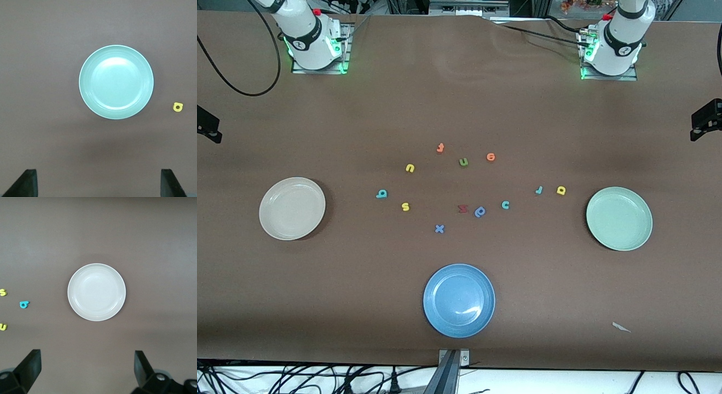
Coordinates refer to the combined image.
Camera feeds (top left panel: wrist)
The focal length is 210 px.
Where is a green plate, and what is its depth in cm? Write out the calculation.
Location: (116, 82)
Opposite edges: (116, 44), (116, 119)
Apparent span = 119 - 44 = 75 px
True span ~ 19.7 cm
Distance from the camera = focal length * true span / apparent span = 210 * 19.7 / 75 = 55.2 cm
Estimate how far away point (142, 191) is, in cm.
61.3
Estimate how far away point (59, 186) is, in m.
0.61
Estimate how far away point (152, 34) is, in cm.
56.2
